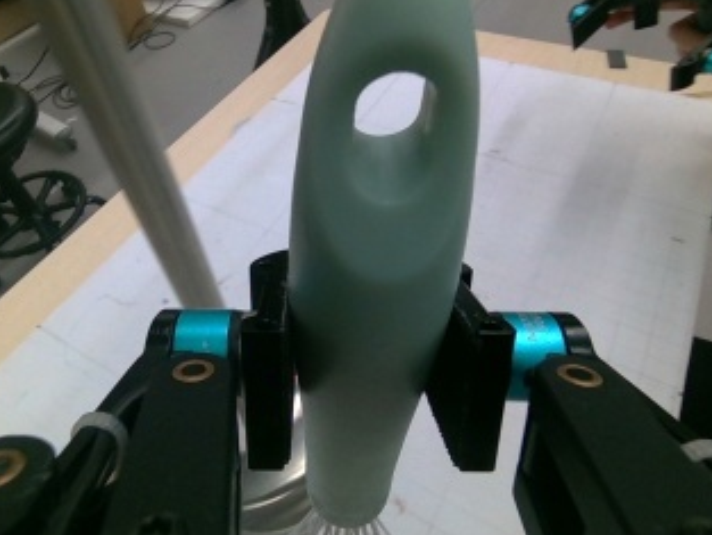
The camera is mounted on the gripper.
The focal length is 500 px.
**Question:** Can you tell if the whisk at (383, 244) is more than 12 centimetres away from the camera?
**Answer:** No

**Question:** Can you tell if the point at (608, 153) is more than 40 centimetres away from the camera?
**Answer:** Yes

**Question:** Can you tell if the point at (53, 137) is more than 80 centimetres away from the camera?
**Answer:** Yes

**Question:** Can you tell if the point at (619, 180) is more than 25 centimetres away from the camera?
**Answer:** Yes

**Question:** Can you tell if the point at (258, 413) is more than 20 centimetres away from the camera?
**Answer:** No

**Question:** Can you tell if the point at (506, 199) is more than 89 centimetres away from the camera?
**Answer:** No

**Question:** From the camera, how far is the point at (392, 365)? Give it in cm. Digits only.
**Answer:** 9.0

